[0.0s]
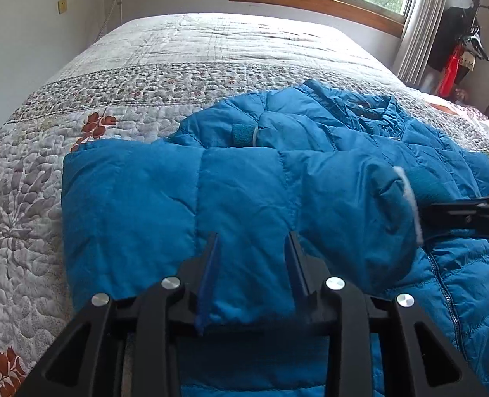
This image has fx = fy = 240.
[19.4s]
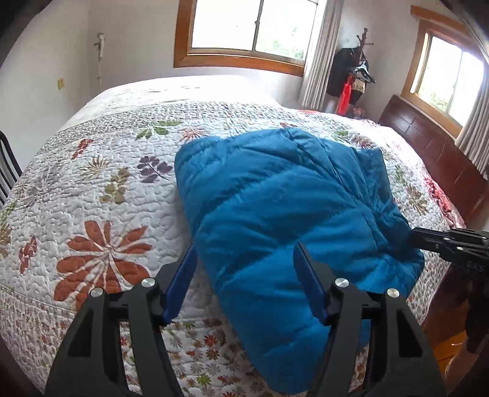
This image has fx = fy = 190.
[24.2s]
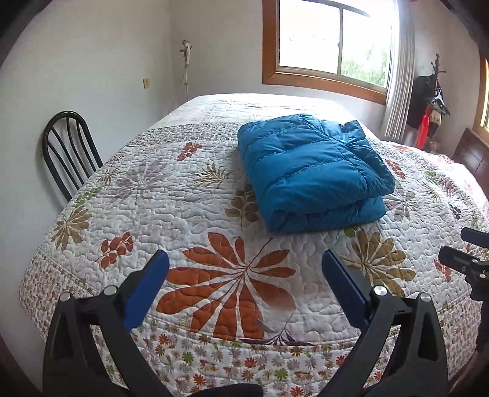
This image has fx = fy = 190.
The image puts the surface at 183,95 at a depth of 168.0 cm.
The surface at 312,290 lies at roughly 20.0 cm from the camera.
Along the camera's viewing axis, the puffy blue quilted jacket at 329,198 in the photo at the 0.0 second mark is 14.9 cm out.
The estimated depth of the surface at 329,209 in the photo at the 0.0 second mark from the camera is 14.6 cm.
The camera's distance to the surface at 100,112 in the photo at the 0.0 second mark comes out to 29.3 cm.
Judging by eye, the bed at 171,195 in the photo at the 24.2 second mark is 34.2 cm from the camera.
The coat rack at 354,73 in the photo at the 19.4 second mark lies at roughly 154.6 cm from the camera.
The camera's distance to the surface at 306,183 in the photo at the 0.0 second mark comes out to 15.9 cm.
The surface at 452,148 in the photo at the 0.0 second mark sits 28.0 cm from the camera.
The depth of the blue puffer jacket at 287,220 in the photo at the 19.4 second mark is 15.6 cm.
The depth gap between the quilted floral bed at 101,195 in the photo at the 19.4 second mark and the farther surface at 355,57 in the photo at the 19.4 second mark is 119.1 cm.
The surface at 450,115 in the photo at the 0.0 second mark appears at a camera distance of 46.9 cm.
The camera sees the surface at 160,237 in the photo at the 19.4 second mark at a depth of 22.2 cm.
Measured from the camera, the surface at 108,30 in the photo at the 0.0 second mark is 115.0 cm away.
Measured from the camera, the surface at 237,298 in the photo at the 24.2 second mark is 19.9 cm away.
